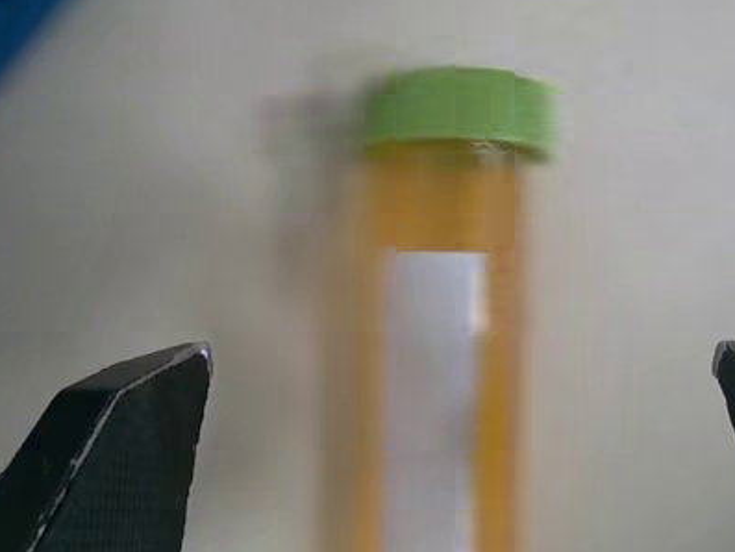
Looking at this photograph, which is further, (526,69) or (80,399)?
(526,69)

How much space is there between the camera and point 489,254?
0.423ft

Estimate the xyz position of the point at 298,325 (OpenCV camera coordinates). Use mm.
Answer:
(-13, 10, 145)

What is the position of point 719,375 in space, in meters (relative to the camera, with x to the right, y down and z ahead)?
(0.049, 0.014, 0.098)

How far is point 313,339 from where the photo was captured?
0.14 m

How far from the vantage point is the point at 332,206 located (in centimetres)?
14.7

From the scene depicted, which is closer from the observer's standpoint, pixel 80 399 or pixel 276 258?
pixel 80 399

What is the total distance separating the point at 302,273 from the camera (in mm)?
146

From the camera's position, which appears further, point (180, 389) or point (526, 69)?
point (526, 69)

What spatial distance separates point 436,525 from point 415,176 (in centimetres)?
6.1

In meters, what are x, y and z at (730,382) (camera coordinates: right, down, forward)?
(0.048, 0.014, 0.095)

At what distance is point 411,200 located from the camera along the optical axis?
0.13m

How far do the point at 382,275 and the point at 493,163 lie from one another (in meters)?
0.03

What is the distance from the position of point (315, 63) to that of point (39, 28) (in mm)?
55

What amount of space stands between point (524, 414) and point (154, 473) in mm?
82

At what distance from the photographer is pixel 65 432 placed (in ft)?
0.23

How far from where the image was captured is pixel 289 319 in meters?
0.14

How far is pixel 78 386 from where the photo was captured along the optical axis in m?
0.08

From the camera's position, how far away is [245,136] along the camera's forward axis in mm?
148

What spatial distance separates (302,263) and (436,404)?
4.0cm
